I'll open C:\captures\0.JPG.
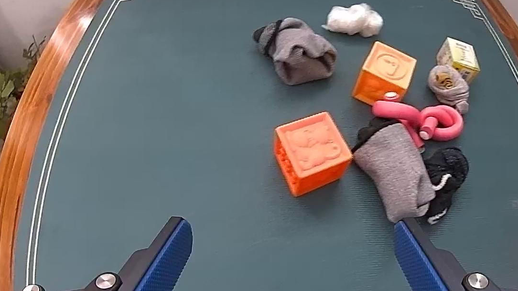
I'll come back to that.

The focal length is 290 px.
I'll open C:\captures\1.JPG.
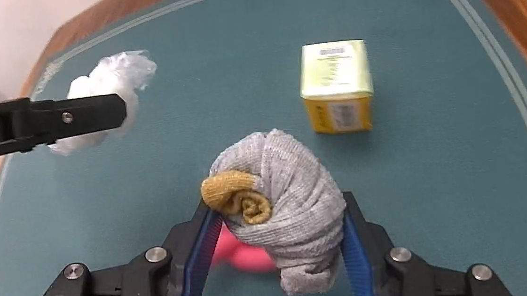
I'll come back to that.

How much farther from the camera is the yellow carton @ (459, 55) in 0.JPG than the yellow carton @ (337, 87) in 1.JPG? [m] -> 0.164 m
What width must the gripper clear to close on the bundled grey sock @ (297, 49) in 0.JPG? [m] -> approx. 0.065 m
